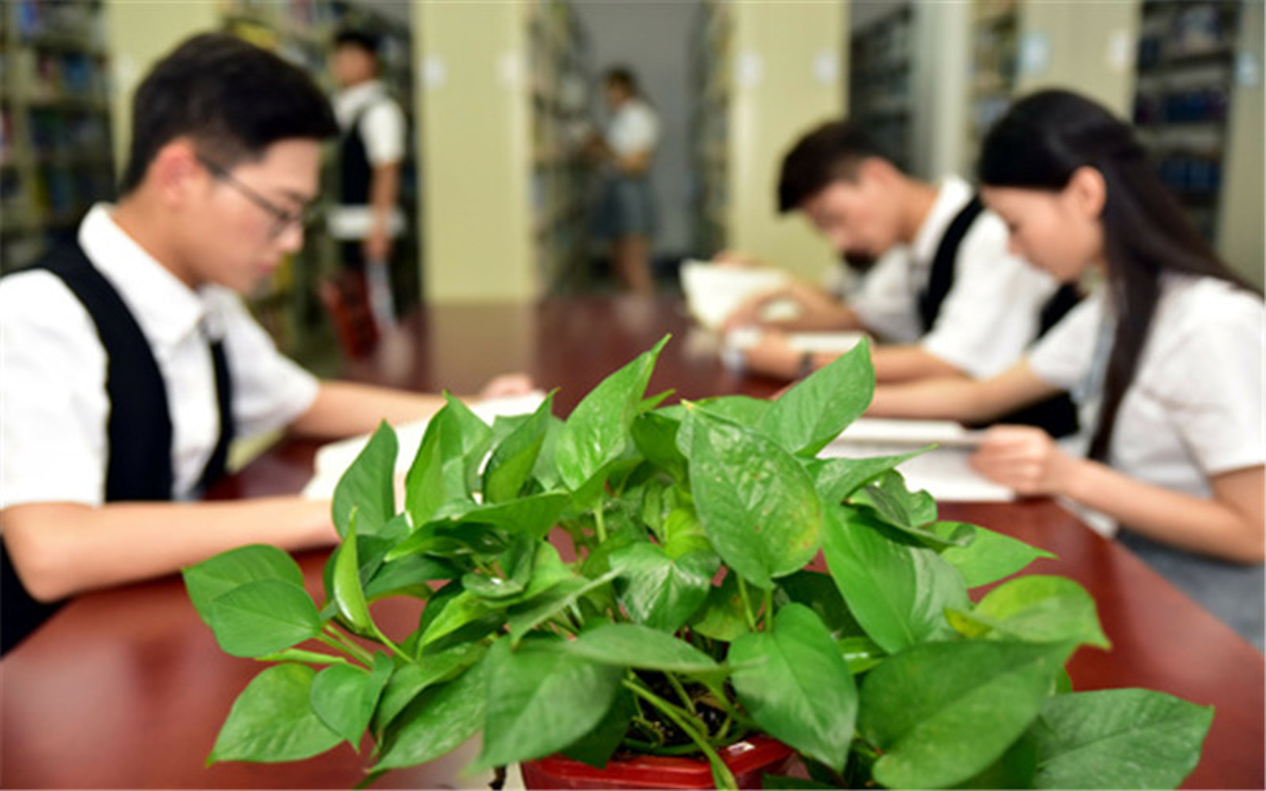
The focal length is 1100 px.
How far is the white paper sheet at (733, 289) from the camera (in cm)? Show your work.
Edges: (679, 279), (789, 279)
Physical size ≈ 27.0 cm
Apparent size = 789 − 679 = 110 px
Depth = focal length × physical size / apparent size = 1100 × 27.0 / 110 = 270.0 cm
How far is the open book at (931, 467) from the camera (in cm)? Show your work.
Edges: (842, 432), (1015, 499)
Physical size ≈ 21.4 cm
Apparent size = √((1015 − 842)² + (499 − 432)²) = 186 px
Depth = focal length × physical size / apparent size = 1100 × 21.4 / 186 = 126.6 cm
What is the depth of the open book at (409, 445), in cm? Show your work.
Edges: (311, 477), (535, 410)
Physical size ≈ 26.8 cm
Apparent size = √((535 − 311)² + (477 − 410)²) = 234 px
Depth = focal length × physical size / apparent size = 1100 × 26.8 / 234 = 126.0 cm
